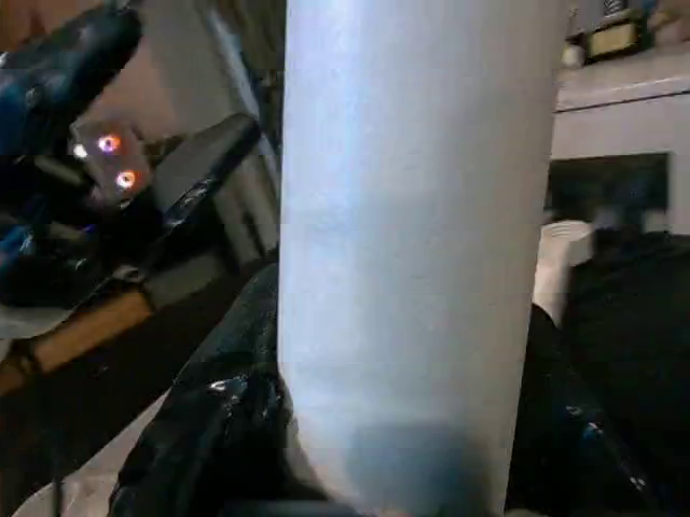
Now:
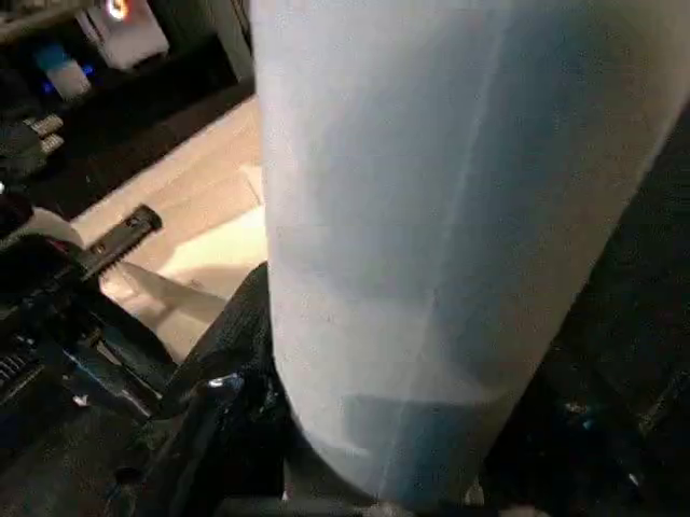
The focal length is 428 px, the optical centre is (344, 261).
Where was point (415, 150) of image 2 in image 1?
out of view
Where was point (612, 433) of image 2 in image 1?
on the gripper
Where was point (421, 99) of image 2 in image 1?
out of view
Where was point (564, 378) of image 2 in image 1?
on the gripper
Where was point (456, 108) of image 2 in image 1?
out of view
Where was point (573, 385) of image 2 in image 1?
on the gripper
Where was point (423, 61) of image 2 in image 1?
out of view
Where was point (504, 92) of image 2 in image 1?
out of view
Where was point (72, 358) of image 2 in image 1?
out of view
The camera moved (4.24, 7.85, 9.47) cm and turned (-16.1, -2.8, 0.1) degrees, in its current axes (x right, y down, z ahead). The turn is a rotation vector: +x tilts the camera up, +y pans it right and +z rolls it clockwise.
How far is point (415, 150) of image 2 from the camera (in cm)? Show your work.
Same point in image 1: out of view, so can't triangulate
Estimated depth ≈ 4.2 cm
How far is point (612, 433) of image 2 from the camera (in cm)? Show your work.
Same point in image 1: it moves with the camera, so can't triangulate
Estimated depth ≈ 6.4 cm
